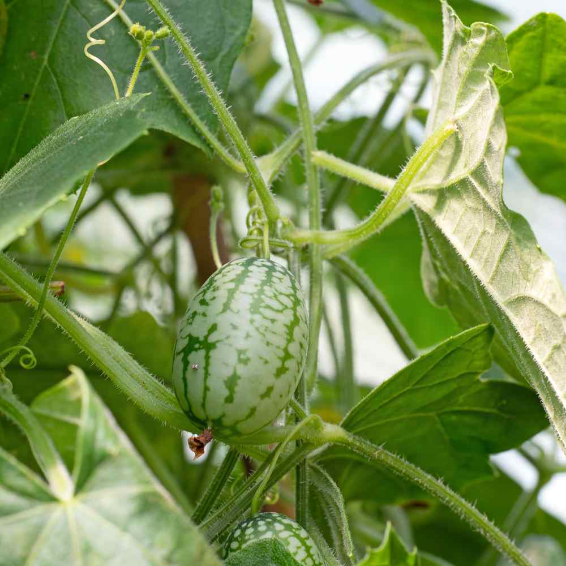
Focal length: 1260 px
**Question:** What distance is there between the spot at (x=163, y=151) and the striped green and white fruit near (x=240, y=347) in millimetres? Return JSON.
**Answer:** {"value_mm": 136}

**Question:** does the large green leaf near (x=438, y=419) exceed 160 mm in distance from the camera
Return JSON.
**Answer:** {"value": true}

**Question:** Distance from the large green leaf near (x=438, y=419) to the spot at (x=135, y=287) in millimetres? Return JSON.
**Answer:** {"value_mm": 118}

**Question:** Can you estimate how far the spot at (x=121, y=466) is from the spot at (x=439, y=176) in millimetres? Return JSON.
**Answer:** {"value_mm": 77}

**Question:** Quick one: depth of the spot at (x=121, y=466) in millimetres? Return JSON.
**Answer:** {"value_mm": 160}

**Question:** Okay, how far behind the striped green and white fruit near (x=240, y=347) does the spot at (x=439, y=176) sit in millimetres? Return JSON.
**Answer:** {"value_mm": 29}

**Question:** Looking at this photo, what's the depth of the spot at (x=135, y=287) in millimetres? Return JSON.
**Answer:** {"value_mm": 315}

